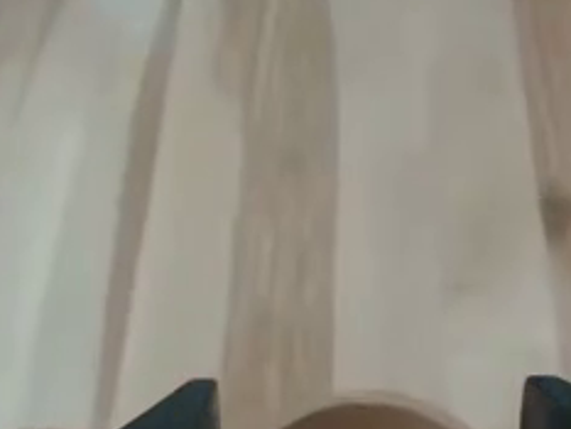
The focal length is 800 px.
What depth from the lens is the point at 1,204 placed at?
40.0 centimetres

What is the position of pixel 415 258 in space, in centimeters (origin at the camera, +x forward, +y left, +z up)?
(33.5, -5.5, -1.9)

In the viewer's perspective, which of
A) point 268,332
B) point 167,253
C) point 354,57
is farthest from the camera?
point 354,57

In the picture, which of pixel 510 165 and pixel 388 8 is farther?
pixel 388 8

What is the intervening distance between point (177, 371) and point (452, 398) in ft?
0.366

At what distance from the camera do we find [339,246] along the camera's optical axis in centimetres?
34.6

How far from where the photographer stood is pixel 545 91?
37.3cm

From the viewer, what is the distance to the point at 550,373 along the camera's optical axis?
0.967ft

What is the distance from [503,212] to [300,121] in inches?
4.33

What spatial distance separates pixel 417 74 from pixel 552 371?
0.542 ft

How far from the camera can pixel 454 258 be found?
1.086ft

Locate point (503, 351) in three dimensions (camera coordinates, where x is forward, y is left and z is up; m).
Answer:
(0.304, -0.084, -0.053)

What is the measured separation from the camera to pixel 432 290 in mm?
325

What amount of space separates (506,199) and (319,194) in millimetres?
82

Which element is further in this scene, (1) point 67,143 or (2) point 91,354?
(1) point 67,143

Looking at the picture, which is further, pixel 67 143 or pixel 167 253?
pixel 67 143

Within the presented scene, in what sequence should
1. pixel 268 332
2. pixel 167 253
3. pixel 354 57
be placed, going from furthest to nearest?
1. pixel 354 57
2. pixel 167 253
3. pixel 268 332

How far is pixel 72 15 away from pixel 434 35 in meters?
0.213

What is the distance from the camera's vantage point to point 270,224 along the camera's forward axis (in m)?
0.360

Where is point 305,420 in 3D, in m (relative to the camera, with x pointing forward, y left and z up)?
(0.229, -0.006, -0.060)

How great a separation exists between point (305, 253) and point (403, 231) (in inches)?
1.71

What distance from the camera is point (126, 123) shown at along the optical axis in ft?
1.363

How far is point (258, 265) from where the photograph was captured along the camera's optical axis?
0.348 metres
